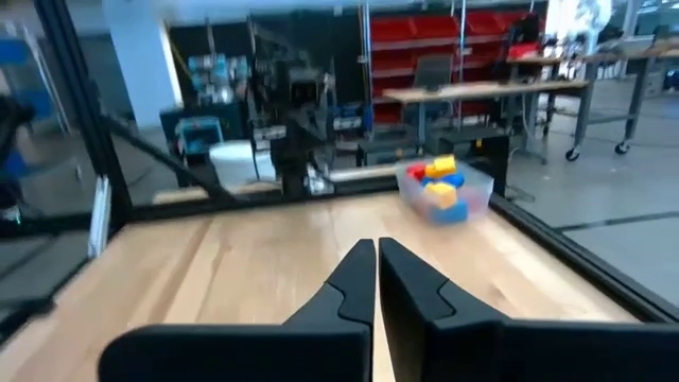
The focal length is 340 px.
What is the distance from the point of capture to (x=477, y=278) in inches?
17.99

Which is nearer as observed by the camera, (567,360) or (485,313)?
(567,360)

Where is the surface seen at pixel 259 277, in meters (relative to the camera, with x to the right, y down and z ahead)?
(-0.120, 0.123, 0.500)

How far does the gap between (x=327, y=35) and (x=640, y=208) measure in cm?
335.7

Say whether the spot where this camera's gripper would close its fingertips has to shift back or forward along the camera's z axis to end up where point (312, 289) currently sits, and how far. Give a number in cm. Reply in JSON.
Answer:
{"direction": "forward", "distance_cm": 35.6}

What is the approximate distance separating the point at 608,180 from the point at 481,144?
4.030 ft

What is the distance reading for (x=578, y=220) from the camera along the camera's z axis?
2.245 metres

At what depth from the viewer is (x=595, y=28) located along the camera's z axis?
298.4 cm

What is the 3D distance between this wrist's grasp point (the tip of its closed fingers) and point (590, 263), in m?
0.462

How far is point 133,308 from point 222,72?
8.559 feet

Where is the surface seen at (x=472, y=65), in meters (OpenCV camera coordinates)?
(1.532, -1.491, 4.011)

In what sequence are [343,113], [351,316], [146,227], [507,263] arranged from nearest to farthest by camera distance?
[351,316]
[507,263]
[343,113]
[146,227]

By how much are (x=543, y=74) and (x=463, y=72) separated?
0.855 metres

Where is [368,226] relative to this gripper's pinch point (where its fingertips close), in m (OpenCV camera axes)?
(0.038, 0.043, 0.515)

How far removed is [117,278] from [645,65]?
419.0 cm

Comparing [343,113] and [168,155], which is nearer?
[343,113]

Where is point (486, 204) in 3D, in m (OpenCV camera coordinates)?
(0.257, 0.021, 0.610)

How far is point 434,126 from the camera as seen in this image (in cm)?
365.0

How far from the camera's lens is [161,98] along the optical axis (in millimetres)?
4733

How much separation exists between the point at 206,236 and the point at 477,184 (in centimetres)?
50.2

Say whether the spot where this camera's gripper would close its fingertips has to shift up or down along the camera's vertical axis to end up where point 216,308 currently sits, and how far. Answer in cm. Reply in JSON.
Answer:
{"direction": "down", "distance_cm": 13.1}

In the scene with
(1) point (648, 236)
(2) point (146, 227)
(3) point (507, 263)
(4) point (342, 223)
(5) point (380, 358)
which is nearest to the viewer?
(5) point (380, 358)

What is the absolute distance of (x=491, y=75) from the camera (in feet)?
13.208

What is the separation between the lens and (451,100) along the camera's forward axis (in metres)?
3.126

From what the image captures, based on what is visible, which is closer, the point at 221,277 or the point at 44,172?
the point at 221,277

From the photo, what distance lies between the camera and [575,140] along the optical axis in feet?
11.018

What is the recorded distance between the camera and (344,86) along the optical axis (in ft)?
13.592
